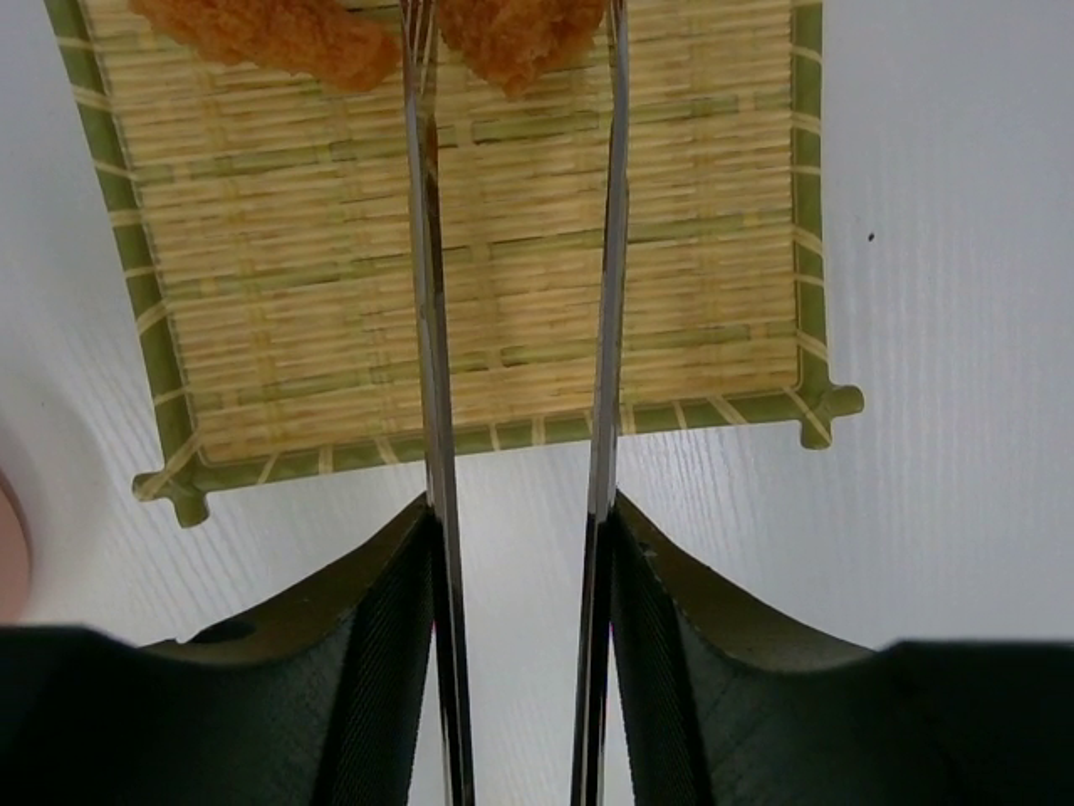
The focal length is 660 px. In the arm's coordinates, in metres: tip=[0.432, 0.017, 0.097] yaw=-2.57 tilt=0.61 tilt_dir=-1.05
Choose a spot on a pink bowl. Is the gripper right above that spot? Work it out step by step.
Pink bowl: at (12, 538)
Spot straight below the gripper: (515, 414)
Offset right in the picture ≈ -0.169 m
Offset up in the picture ≈ -0.043 m
Picture right, in the arm's axes = (cos(yaw), sin(yaw)) = (cos(-2.57), sin(-2.57)) = (-0.841, -0.541)
Picture up, in the arm's axes = (-sin(yaw), cos(yaw)) = (0.541, -0.841)
Move = offset right × picture right + offset up × picture up = -0.169 × (-0.841, -0.541) + (-0.043) × (0.541, -0.841) = (0.119, 0.128) m
New position = tip + move = (0.432, 0.017) + (0.119, 0.128) = (0.551, 0.145) m
Distance to move = √(0.119² + 0.128²) = 0.175 m
Lined up (within 0.02 m)? 0.175 ≥ 0.02, so no
